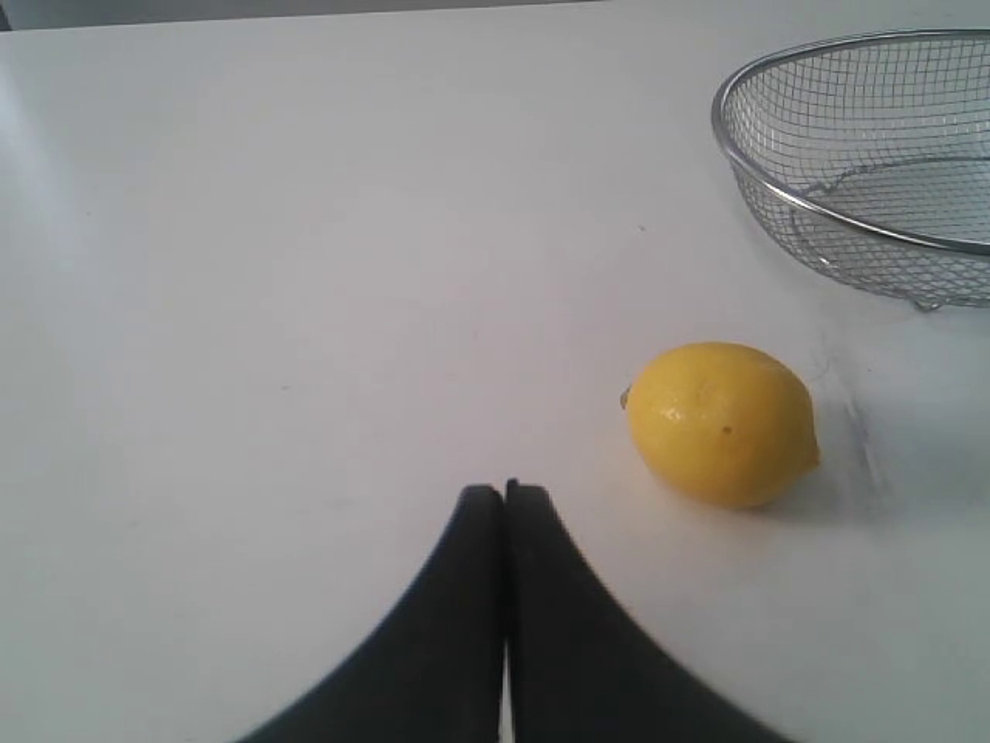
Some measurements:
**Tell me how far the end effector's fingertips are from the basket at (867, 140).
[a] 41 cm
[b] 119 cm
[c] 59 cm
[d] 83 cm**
[a] 41 cm

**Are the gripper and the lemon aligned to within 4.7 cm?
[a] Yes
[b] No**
[b] No

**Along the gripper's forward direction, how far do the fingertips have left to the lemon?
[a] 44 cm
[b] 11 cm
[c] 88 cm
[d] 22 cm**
[b] 11 cm

